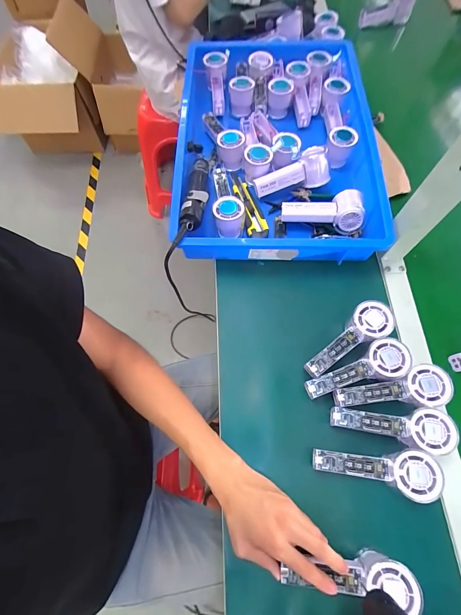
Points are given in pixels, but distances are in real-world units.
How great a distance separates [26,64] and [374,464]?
2.42 metres

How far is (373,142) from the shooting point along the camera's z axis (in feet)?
1.88

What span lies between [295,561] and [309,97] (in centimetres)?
84.1

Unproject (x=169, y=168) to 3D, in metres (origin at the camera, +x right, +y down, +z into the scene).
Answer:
(-0.394, -0.901, 1.946)

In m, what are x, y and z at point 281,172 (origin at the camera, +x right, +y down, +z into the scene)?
(0.099, -0.266, 0.596)

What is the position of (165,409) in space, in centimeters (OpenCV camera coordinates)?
(-9.1, 14.3, 40.8)

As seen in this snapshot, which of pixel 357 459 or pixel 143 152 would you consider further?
pixel 143 152

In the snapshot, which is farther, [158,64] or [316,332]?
[158,64]

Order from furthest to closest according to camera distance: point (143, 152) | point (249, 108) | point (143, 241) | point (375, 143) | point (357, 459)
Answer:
point (143, 241), point (143, 152), point (249, 108), point (375, 143), point (357, 459)

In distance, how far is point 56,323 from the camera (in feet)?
0.93

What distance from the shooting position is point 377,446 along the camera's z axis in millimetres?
424

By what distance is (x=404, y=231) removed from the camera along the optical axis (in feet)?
1.61

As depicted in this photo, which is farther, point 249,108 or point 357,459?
point 249,108

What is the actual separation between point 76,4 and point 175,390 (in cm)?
275.5

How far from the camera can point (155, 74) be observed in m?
1.11

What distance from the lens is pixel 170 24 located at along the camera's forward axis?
0.95 meters

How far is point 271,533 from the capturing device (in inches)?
13.14

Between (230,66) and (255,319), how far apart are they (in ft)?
2.12

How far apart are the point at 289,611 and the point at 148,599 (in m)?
0.26

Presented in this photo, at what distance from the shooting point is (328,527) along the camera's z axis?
1.289ft

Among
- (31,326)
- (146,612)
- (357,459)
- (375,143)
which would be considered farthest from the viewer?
(146,612)

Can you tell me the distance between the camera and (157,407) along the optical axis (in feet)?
1.34

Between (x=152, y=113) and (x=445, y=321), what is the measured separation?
129.7 centimetres
